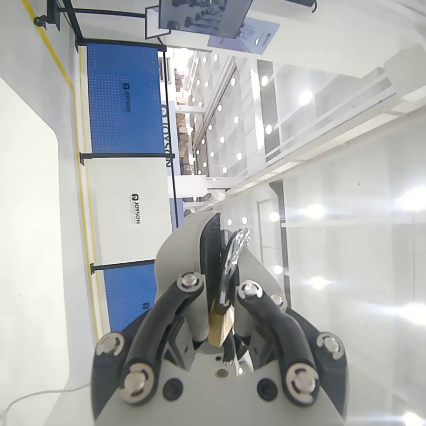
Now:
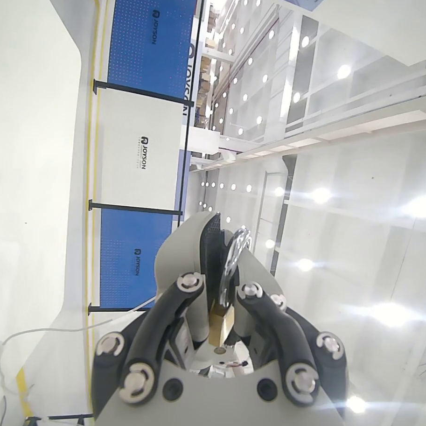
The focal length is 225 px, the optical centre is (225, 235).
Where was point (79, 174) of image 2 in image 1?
[78, 240]
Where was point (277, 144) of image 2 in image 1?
[261, 174]
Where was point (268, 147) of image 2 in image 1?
[254, 178]
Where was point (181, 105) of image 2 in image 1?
[163, 159]
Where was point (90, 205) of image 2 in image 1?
[92, 269]
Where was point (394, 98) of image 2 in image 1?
[358, 109]
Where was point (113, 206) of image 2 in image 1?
[114, 266]
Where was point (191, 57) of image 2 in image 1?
[165, 115]
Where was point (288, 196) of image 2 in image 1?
[284, 219]
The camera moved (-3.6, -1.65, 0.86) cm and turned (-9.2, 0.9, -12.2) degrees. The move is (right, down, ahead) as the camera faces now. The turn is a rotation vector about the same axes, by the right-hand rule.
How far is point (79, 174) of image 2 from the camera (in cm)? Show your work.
Match in image 1: (78, 240)
Lens distortion: small
Corrected for the turn = (78, 240) rotated by (9.2, -0.9, 12.2) degrees = (76, 171)
Parallax in x = 76 - 79 = -3 px, too small to triangulate
Depth by eye ~ 233.1 cm
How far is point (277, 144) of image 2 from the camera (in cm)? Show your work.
Match in image 1: (261, 174)
Lens distortion: small
Corrected for the turn = (261, 174) rotated by (9.2, -0.9, 12.2) degrees = (276, 143)
Parallax in x = 276 - 277 = -1 px, too small to triangulate
Depth by eye ~ 686.1 cm
